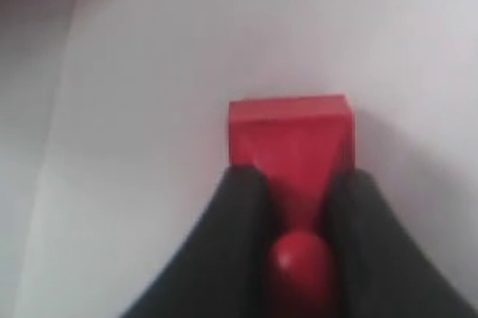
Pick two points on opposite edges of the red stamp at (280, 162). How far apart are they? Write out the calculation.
Actual size ≈ 1.9 cm
Opposite edges: (231, 162), (352, 162)
Size in pixels = 352 - 231 = 121 px
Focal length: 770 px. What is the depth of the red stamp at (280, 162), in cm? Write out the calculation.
Depth = focal length · actual size / size in pixels = 770 · 1.9 / 121 = 12.1 cm
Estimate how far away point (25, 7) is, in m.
0.147
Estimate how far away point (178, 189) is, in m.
0.150
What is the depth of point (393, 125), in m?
0.154
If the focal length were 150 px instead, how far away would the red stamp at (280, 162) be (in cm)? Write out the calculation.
Depth = focal length · actual size / size in pixels = 150 · 1.9 / 121 = 2.4 cm
